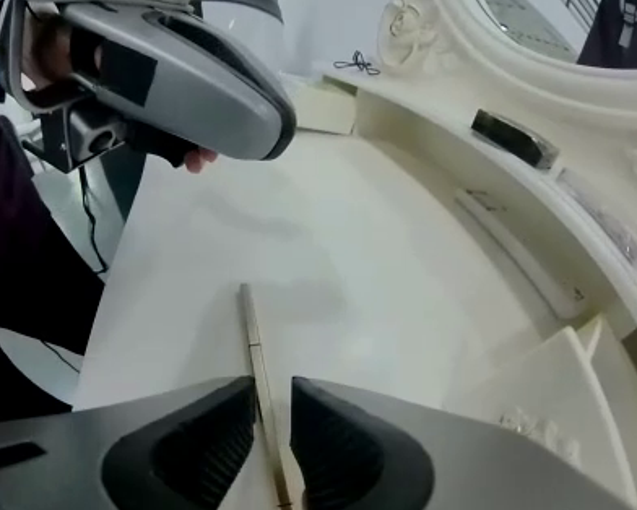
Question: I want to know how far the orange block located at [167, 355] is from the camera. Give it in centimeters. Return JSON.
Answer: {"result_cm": null}

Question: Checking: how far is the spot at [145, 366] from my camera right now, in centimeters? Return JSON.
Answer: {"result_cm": 10.4}

